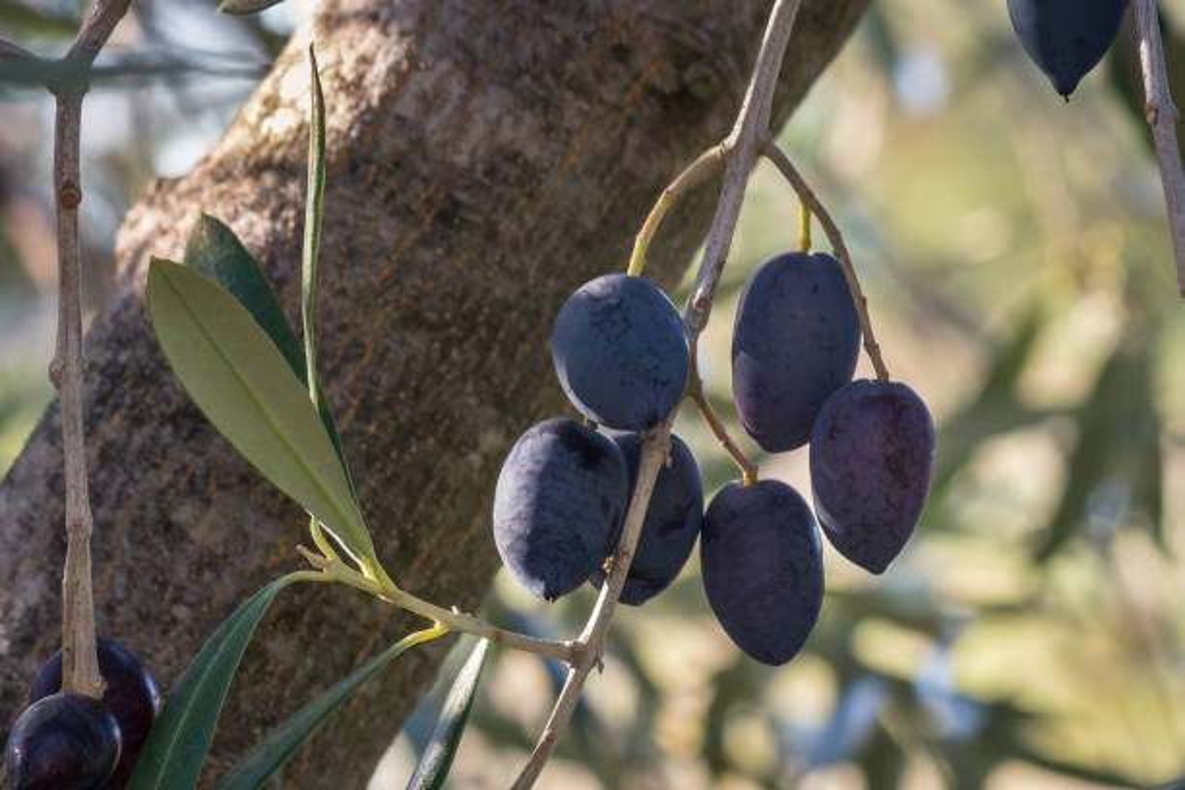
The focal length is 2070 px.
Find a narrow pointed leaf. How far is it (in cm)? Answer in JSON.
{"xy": [312, 227], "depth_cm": 26.6}
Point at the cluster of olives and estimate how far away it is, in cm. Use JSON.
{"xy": [746, 514], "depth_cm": 26.2}
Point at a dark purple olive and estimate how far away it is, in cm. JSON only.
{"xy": [872, 469], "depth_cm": 25.8}
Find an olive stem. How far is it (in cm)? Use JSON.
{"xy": [440, 612], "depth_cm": 24.6}
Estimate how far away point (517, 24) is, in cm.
32.1
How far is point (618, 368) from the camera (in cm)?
24.0
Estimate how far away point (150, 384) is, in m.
0.309
